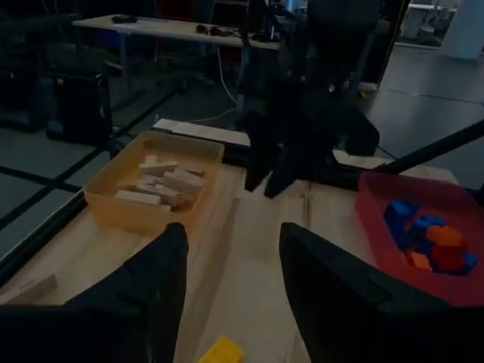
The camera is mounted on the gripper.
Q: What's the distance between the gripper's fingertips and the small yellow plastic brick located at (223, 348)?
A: Approx. 30.3 cm
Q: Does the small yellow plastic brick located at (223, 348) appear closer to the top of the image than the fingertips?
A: No
